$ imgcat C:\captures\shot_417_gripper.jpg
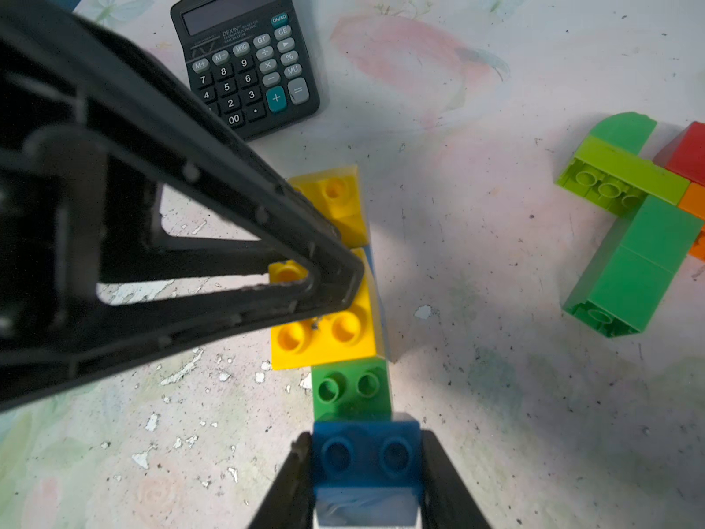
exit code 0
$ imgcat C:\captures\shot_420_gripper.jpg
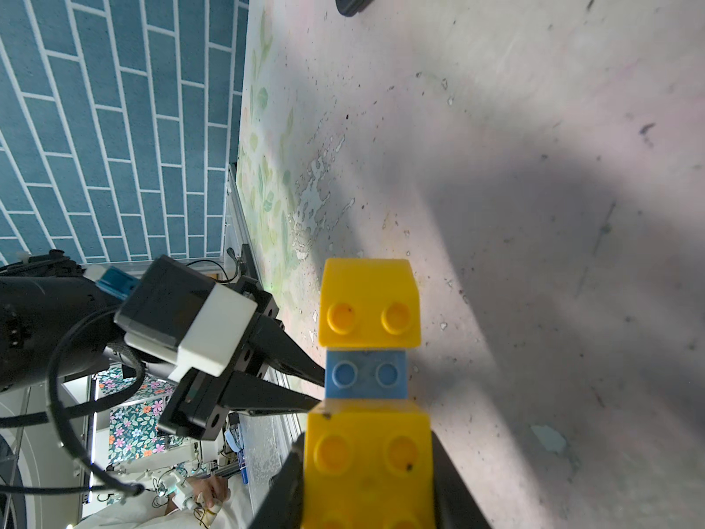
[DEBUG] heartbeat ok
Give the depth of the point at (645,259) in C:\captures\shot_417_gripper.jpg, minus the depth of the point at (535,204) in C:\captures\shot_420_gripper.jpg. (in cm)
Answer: 6.4
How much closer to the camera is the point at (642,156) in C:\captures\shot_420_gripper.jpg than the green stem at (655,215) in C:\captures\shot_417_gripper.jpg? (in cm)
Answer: 9.6
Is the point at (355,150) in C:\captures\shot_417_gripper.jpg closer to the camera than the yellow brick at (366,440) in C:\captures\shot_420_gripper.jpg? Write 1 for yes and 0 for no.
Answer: 0
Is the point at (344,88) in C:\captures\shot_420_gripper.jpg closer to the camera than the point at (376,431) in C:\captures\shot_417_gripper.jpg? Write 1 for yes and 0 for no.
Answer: 0
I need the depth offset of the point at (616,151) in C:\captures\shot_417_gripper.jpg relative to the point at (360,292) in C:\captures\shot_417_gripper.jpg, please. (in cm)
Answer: 10.8
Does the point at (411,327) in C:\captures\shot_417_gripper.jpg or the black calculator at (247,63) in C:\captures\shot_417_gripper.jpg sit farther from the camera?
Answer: black calculator at (247,63) in C:\captures\shot_417_gripper.jpg
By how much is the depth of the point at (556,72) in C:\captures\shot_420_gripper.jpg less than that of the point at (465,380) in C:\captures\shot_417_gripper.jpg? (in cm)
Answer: 9.8
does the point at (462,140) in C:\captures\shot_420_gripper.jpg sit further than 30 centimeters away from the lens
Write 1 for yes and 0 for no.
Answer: 0
